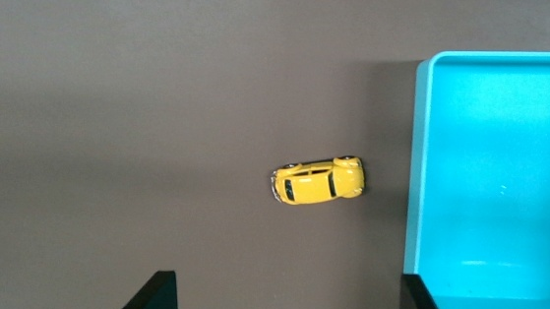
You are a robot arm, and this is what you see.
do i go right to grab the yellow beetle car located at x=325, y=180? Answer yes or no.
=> Yes.
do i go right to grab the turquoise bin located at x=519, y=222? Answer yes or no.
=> Yes.
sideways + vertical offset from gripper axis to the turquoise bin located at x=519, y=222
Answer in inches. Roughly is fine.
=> You'd move 10 inches right and 3 inches down.
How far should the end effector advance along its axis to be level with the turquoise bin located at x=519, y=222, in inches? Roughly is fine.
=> Roughly 11 inches ahead of the tips.
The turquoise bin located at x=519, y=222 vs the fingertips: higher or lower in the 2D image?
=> In the 2D image, the turquoise bin located at x=519, y=222 appears higher than the fingertips.
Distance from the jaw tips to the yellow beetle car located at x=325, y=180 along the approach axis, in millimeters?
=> 268 millimeters forward.
